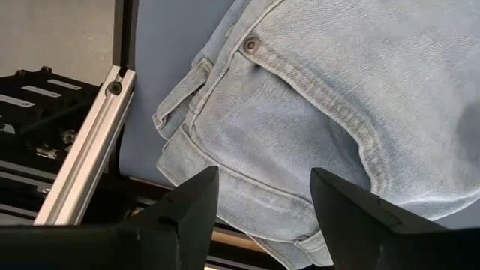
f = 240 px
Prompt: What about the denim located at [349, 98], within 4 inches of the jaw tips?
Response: Yes

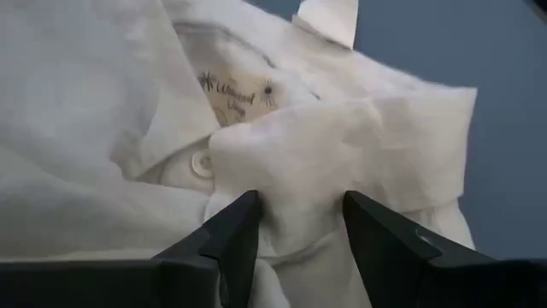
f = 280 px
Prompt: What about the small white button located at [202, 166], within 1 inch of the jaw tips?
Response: No

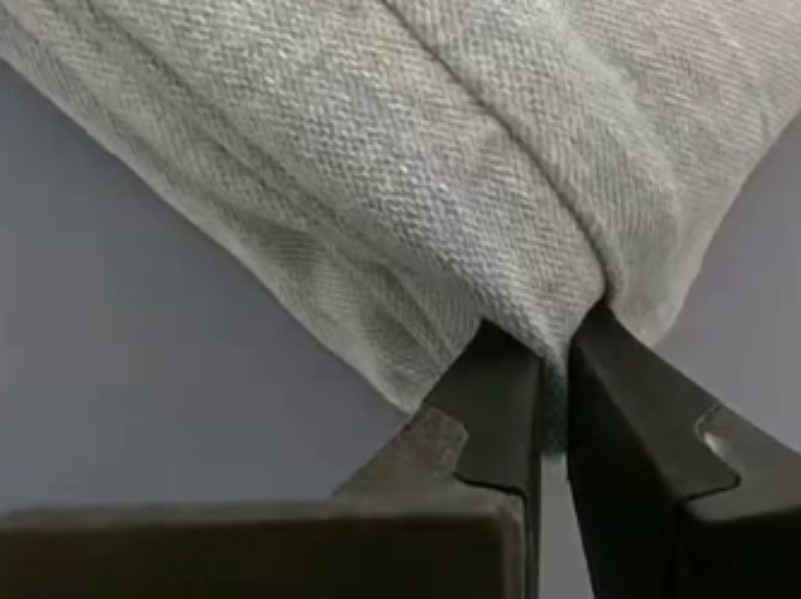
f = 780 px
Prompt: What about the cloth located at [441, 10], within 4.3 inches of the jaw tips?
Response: Yes

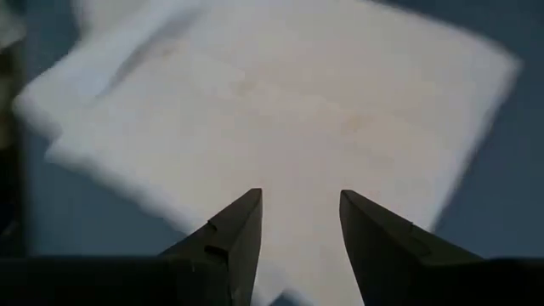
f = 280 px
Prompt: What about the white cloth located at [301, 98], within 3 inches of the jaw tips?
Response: No

